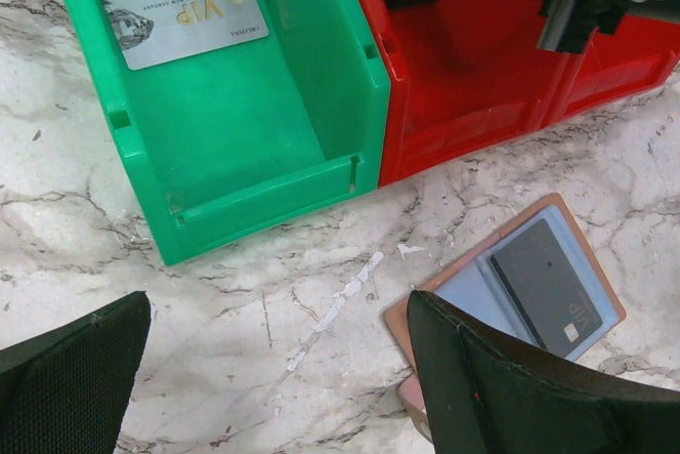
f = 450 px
**Which way could the thin card at (170, 27) slide in the image and risk hitting the dark credit card at (533, 265), right or left?
1. right
2. left**
1

**After the wrist spins the camera half a turn around its viewing axis, where would the dark credit card at (533, 265) be relative to the thin card at (170, 27): left or right?
1. left
2. right**
1

**Discarding the one that sits higher in the picture, which of the thin card at (170, 27) or the dark credit card at (533, 265) is kept?
1. the thin card
2. the dark credit card**
2

